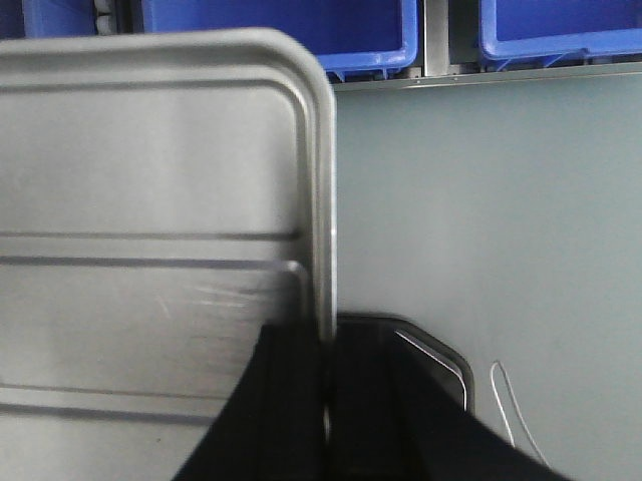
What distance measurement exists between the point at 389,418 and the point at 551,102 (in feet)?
3.236

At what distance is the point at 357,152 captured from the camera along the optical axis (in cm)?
109.7

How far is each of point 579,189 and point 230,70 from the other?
3.108 feet

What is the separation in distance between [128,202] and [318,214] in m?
0.052

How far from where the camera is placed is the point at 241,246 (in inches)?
5.26

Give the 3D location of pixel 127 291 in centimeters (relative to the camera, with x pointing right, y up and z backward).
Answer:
(-5.4, -1.9, -14.0)

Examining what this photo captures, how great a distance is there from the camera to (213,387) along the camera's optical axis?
14.5 centimetres

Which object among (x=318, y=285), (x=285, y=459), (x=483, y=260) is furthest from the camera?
(x=483, y=260)

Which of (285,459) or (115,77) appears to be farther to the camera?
(115,77)

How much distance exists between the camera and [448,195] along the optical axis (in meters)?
0.931

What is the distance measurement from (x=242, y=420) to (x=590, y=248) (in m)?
1.003

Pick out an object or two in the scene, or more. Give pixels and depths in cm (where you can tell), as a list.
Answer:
- thin wire [503, 413]
- silver tray [149, 179]: 13.4 cm

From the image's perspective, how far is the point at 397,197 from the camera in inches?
38.94

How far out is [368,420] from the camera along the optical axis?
0.084 meters

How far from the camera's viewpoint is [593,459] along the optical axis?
0.989 m

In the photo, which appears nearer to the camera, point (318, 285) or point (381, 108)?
point (318, 285)

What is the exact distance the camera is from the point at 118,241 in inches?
5.43

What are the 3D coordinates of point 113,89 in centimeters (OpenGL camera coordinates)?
(-5.4, 3.5, -13.2)
